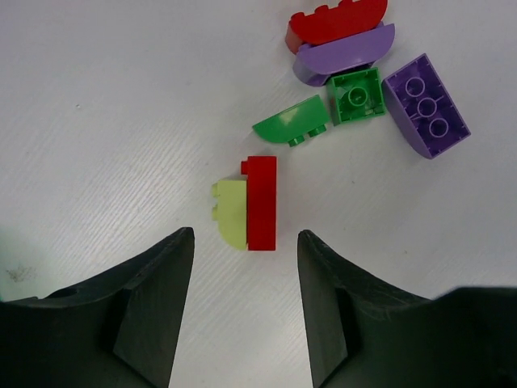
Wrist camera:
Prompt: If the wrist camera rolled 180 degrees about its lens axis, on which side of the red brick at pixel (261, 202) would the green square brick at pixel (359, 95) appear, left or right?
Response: left

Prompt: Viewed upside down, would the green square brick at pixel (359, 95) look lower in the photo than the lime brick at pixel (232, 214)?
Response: yes

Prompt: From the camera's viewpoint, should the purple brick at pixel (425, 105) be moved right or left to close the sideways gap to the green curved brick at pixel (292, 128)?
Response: left

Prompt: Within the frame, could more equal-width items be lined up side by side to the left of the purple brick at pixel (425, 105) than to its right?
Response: yes

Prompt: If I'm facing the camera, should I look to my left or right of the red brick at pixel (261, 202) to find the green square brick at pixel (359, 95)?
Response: left

